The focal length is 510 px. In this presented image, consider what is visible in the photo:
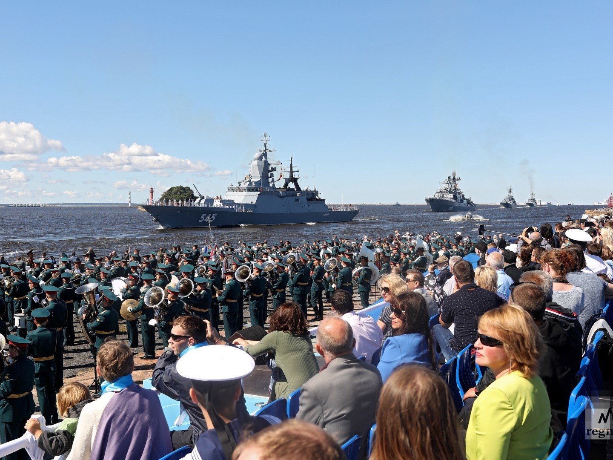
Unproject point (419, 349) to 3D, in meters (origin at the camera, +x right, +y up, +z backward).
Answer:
(0.85, -0.90, -3.78)

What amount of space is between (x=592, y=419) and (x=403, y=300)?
161cm

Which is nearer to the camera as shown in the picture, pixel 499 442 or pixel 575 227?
pixel 499 442

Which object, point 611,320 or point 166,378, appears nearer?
point 166,378

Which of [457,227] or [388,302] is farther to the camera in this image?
[457,227]

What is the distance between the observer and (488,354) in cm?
265

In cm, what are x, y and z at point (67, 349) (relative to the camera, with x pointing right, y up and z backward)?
(-479, -239, -1015)

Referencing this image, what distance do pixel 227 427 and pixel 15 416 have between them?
3990mm

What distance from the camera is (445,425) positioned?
6.16 feet

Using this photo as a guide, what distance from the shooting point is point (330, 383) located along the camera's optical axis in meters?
2.95

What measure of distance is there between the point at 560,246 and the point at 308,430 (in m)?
10.5

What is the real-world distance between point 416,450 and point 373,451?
180mm

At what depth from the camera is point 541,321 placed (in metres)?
3.63

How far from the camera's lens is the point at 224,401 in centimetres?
250

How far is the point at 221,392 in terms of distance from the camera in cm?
250

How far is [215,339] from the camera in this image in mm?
4263

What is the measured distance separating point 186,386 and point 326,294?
472 inches

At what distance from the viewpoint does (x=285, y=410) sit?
3.57m

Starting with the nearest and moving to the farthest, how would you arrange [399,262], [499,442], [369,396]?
1. [499,442]
2. [369,396]
3. [399,262]

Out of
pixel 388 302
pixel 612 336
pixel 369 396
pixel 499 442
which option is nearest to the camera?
pixel 499 442

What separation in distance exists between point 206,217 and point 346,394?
57.8 metres

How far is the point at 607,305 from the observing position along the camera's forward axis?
19.3 feet

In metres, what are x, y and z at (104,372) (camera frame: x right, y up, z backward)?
(-1.24, -0.87, -3.10)
